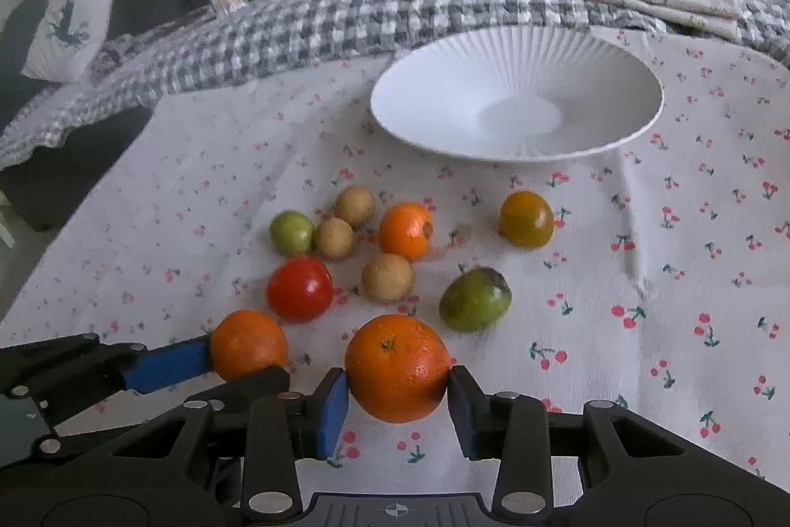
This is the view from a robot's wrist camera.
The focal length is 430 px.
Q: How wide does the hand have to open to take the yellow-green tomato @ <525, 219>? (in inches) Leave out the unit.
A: 1.2
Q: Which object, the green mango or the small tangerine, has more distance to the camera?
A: small tangerine
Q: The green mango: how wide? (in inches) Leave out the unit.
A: 1.3
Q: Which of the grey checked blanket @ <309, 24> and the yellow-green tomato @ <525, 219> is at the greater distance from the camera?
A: grey checked blanket
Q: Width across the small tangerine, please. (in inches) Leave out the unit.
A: 1.1
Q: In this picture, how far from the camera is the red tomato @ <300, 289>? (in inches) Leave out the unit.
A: 8.6
